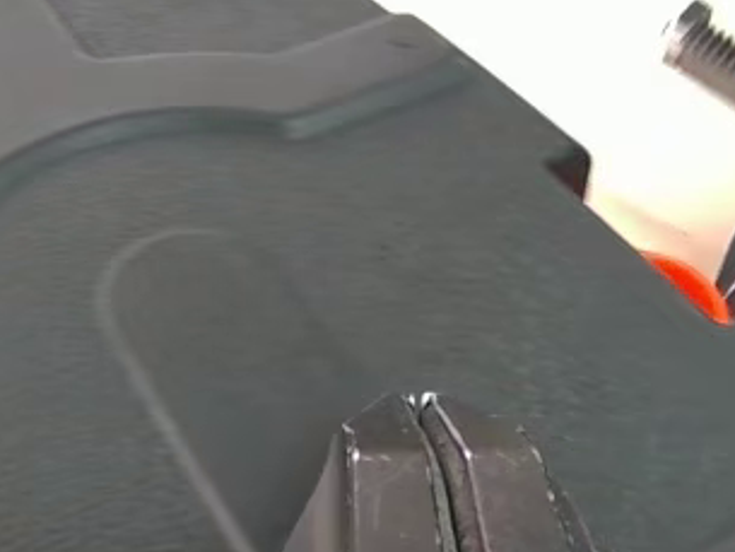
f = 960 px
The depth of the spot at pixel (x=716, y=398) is 0.12 m.
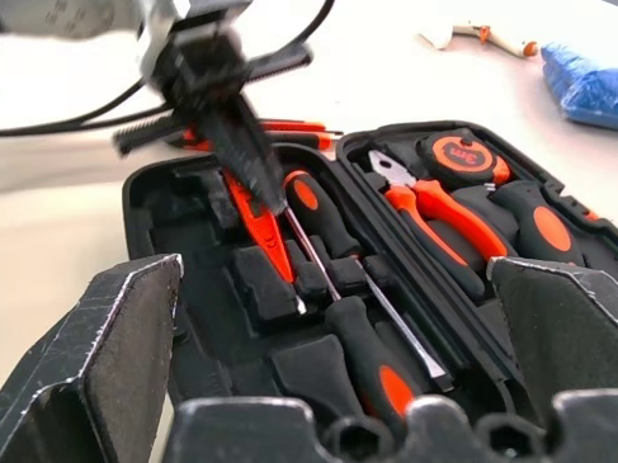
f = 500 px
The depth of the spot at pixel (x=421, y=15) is 0.73 m.
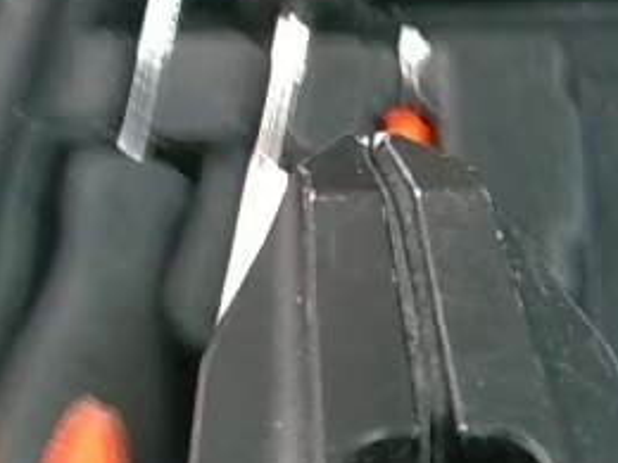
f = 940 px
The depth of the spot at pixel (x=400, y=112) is 0.14 m.
